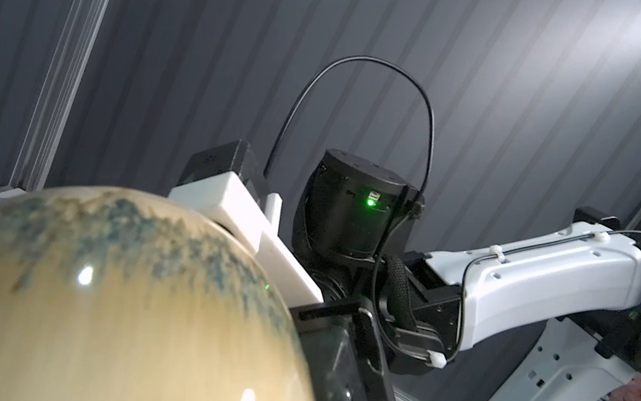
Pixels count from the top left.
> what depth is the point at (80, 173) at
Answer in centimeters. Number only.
67
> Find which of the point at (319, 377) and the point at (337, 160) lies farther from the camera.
point at (337, 160)
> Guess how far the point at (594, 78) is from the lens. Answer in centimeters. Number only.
62
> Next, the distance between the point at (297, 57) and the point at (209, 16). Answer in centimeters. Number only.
17
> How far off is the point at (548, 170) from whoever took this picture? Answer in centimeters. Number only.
66
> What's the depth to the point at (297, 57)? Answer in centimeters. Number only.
61
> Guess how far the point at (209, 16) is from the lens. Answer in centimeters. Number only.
60
